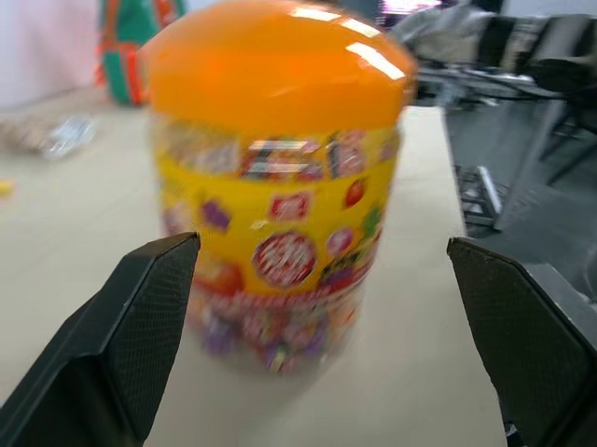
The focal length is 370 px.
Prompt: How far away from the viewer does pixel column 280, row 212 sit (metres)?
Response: About 0.121 metres

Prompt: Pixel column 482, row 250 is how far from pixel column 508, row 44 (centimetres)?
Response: About 35.2 centimetres

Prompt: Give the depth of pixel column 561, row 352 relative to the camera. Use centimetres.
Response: About 6.1 centimetres

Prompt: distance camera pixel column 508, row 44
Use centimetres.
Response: About 34.7 centimetres

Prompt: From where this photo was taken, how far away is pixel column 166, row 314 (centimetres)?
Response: About 7.6 centimetres

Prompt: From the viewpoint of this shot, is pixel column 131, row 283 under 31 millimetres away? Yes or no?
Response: No

